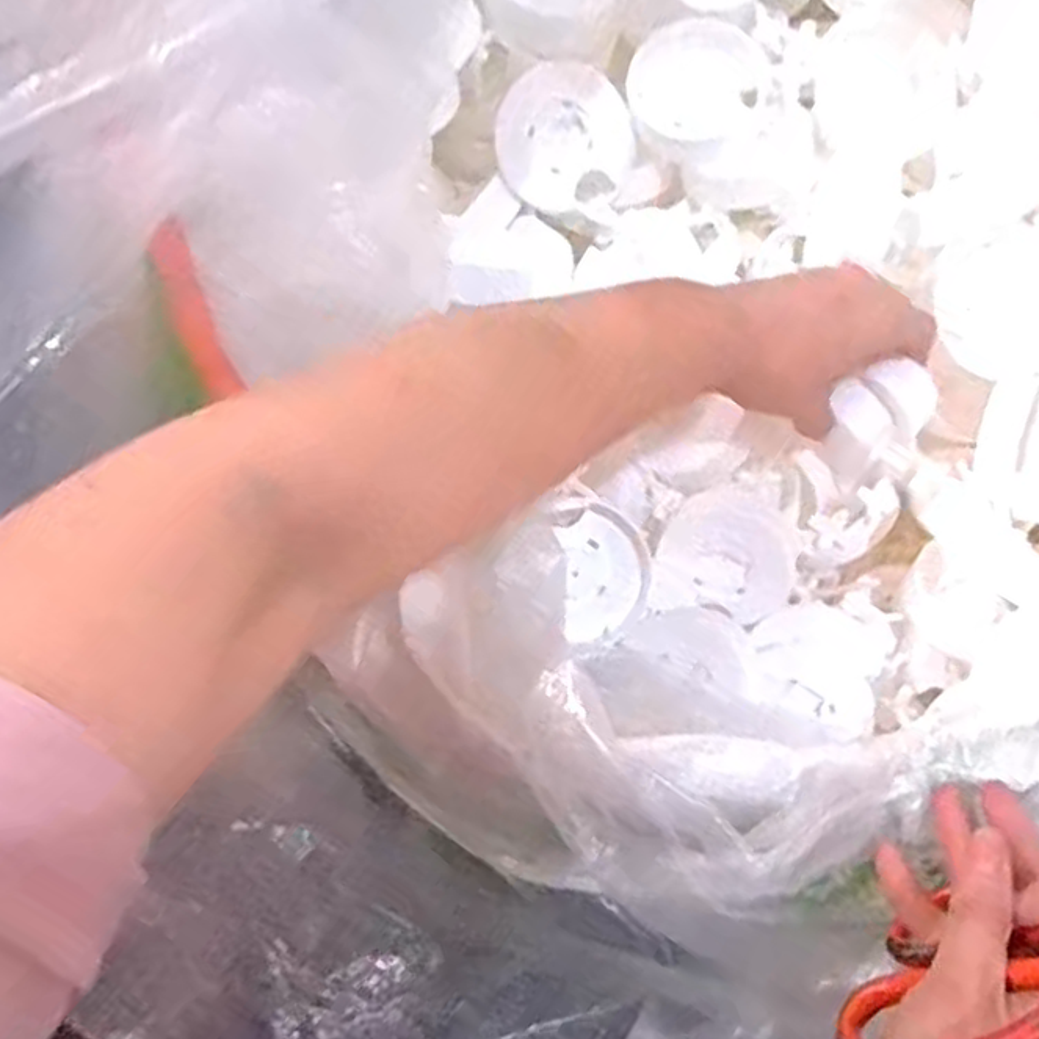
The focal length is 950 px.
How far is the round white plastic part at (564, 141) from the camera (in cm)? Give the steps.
Endpoints: (556, 61), (556, 219)
Physical span: about 8.5 cm
Apparent span = 219 - 61 = 158 px
Distance from the camera = focal length * physical span / apparent span = 950 * 8.5 / 158 = 51.1 cm
